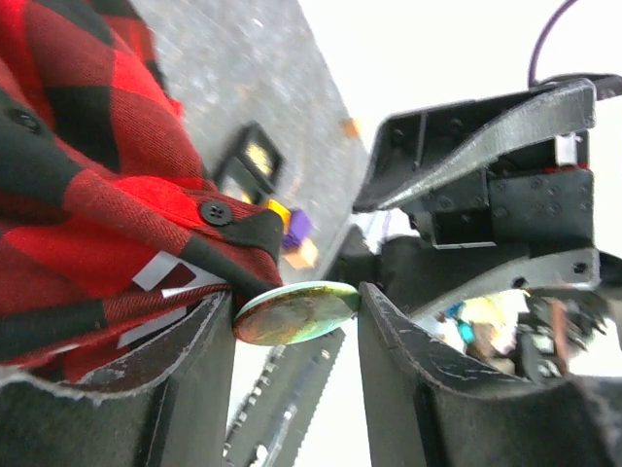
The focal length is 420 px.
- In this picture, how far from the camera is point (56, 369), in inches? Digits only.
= 5.0
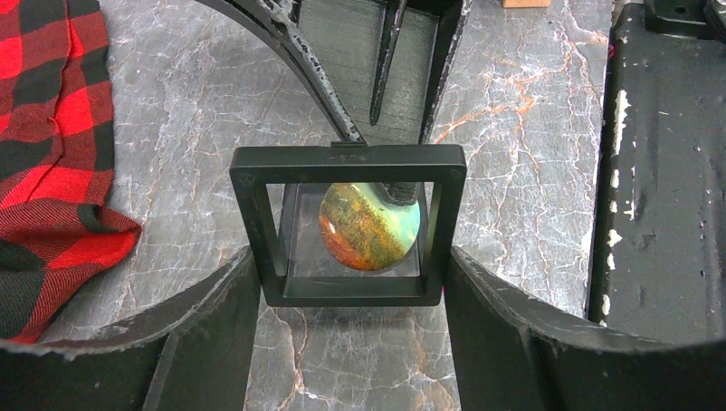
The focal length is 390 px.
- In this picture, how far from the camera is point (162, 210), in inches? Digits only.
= 8.5
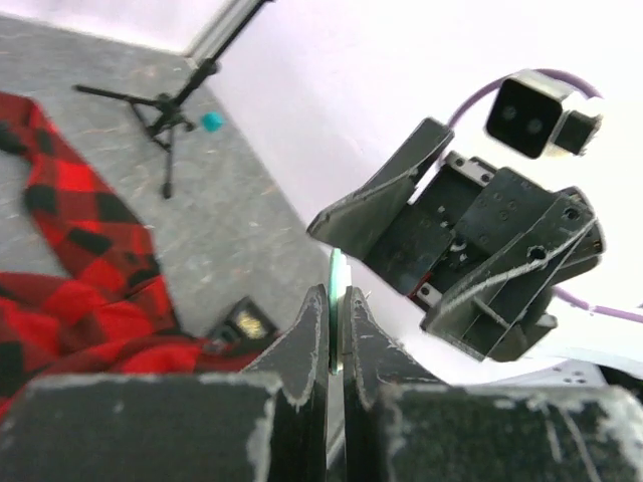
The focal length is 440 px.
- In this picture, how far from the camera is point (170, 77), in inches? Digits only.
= 31.2
